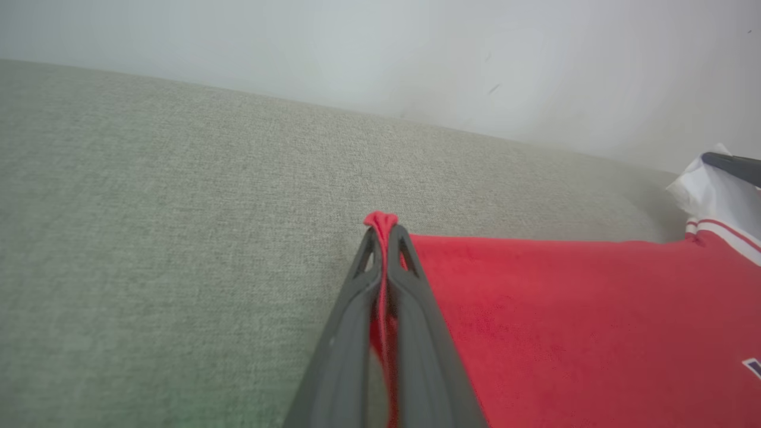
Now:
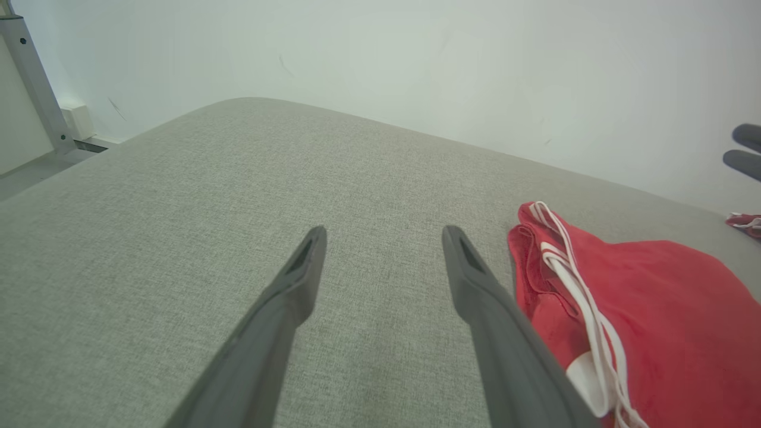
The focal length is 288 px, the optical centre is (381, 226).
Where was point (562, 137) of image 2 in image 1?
[508, 89]
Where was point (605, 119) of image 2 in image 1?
[564, 62]
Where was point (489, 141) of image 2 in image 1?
[410, 98]
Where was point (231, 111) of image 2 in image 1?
out of view
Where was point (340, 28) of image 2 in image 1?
out of view
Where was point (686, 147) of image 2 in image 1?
[640, 97]
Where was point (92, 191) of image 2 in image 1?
out of view
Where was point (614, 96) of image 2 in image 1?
[580, 27]
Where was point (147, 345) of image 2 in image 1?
out of view
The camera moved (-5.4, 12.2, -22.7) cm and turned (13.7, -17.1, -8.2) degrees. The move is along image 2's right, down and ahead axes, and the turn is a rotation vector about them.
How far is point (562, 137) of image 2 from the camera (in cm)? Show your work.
Match in image 1: (508, 89)
Lens distortion: small
With the camera's turn undone = (508, 89) rotated by (-13.7, 17.1, 8.2) degrees = (630, 175)
Disparity in x = 630 - 562 = 68 px
Pixels from centre = 630 - 381 = 249 px
Depth = (focal length * move right - pixels from centre * move ahead) / disparity = (288 * (-5.4) - 249 * (-22.7)) / 68 = (-1555.2 - (-5652.3)) / 68 = 4097.1 / 68 = 60.3 cm
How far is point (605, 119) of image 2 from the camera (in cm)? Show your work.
Match in image 1: (564, 62)
Lens distortion: too large to triangulate
Depth by eye ≈ 57.8 cm
